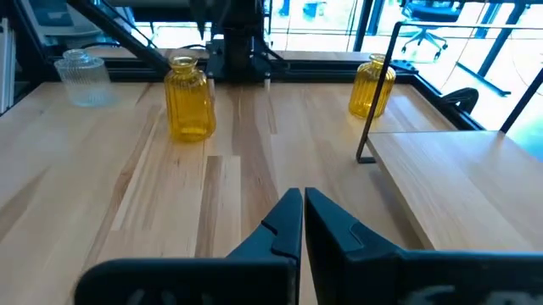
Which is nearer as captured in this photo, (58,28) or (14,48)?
(14,48)

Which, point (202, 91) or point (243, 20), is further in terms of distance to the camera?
point (243, 20)

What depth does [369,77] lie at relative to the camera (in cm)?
43.6

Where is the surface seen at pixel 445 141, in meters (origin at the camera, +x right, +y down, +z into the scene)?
(0.218, -0.015, 0.353)

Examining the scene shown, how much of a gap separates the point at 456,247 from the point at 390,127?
25.5 centimetres

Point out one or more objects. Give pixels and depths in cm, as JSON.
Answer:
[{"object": "amber vase", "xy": [188, 98], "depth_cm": 36.3}]

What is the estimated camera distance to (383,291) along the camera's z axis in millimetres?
42

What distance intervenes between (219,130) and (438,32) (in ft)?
12.421

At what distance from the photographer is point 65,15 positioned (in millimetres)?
1602

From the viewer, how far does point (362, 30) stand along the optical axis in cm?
272.2

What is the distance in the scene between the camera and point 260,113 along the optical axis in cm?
46.4

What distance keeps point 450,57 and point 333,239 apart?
151.51 inches

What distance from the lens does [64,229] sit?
0.273 m

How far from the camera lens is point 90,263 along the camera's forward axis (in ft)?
0.814

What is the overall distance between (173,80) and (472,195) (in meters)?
0.365

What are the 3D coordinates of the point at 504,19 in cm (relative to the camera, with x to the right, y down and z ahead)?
(234.4, -137.1, 281.3)

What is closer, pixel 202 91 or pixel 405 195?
pixel 405 195

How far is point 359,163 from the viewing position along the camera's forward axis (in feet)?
1.240
